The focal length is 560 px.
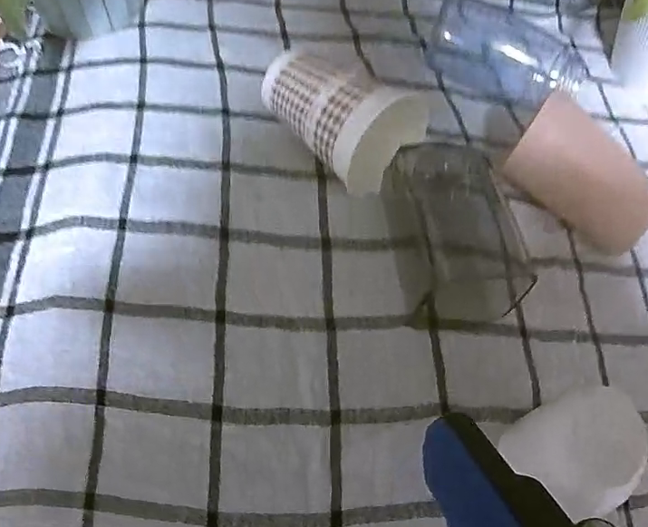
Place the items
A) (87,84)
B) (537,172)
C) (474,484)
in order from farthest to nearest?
(87,84)
(537,172)
(474,484)

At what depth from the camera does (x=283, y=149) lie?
0.37 meters

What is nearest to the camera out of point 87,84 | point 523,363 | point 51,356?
point 51,356

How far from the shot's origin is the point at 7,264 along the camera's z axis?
0.29 meters

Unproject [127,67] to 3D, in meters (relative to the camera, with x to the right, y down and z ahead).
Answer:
(-0.149, -0.155, 0.397)

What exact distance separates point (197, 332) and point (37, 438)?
102mm

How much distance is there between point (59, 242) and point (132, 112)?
119 mm

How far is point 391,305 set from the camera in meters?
0.32

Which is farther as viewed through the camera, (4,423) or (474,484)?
(4,423)

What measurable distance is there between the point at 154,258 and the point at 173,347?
58 millimetres

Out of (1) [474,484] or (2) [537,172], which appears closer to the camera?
(1) [474,484]

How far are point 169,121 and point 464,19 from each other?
0.24 meters

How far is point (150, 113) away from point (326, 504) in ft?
0.93

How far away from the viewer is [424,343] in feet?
1.02

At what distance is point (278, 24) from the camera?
0.45 meters

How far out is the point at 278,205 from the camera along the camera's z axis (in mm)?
344

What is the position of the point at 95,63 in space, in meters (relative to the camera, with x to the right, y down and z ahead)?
(-0.176, -0.161, 0.396)

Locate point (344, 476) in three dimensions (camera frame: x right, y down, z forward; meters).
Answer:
(0.014, 0.105, 0.264)

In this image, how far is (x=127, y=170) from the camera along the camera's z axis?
0.34 meters

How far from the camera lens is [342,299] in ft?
1.04

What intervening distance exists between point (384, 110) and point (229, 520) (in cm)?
23.0

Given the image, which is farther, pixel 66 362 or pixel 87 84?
pixel 87 84

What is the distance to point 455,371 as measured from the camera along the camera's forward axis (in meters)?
0.30
